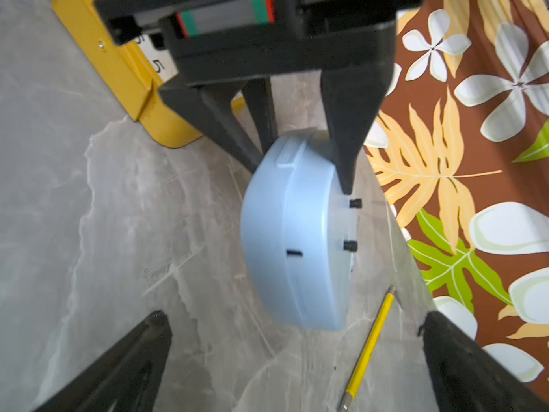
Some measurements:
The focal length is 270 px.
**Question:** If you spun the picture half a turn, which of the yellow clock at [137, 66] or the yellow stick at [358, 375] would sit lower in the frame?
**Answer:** the yellow clock

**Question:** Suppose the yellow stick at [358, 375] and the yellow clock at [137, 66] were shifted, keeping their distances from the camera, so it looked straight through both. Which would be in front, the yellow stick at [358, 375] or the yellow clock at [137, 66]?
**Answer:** the yellow clock

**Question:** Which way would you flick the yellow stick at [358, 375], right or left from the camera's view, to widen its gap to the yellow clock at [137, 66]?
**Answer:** right

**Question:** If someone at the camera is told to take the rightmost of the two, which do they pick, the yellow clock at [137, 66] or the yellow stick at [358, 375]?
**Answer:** the yellow stick

